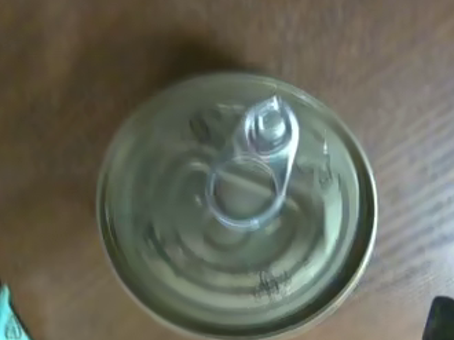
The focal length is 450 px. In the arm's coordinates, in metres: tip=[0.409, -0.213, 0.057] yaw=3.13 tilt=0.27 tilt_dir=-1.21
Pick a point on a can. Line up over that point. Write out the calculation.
Can: at (238, 200)
Where the gripper would land: (211, 257)
Error right in the image ≈ 0.007 m
Error up in the image ≈ 0.018 m
Image right, in the arm's axes = (cos(yaw), sin(yaw)) = (cos(3.13), sin(3.13)) = (-1.000, 0.012)
Image up, in the arm's axes = (-sin(yaw), cos(yaw)) = (-0.012, -1.000)
Move = error right × image right + error up × image up = 0.007 × (-1.000, 0.012) + 0.018 × (-0.012, -1.000) = (-0.007, -0.018) m
New position = tip + move = (0.409, -0.213) + (-0.007, -0.018) = (0.402, -0.231) m
Length of the move = √((-0.007)² + (-0.018)²) = 0.019 m
Lined up before moving (within 0.02 m)? 0.019 < 0.02, so yes
